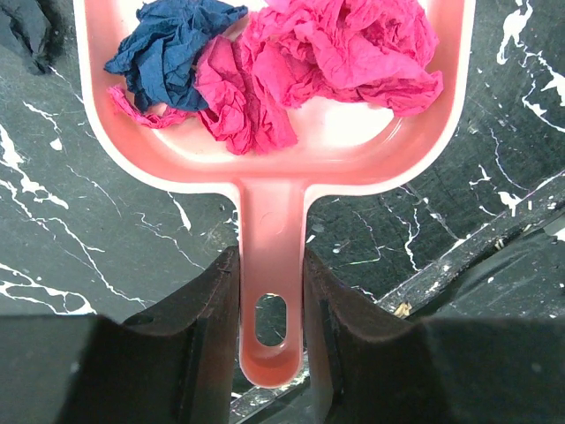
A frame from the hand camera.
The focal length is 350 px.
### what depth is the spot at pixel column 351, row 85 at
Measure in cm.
11.3

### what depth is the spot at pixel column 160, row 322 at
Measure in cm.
7.1

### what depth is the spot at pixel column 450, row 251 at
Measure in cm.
19.9

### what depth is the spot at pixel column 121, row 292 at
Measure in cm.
21.8

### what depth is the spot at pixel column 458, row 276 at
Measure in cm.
21.1

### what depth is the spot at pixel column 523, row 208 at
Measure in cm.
18.9

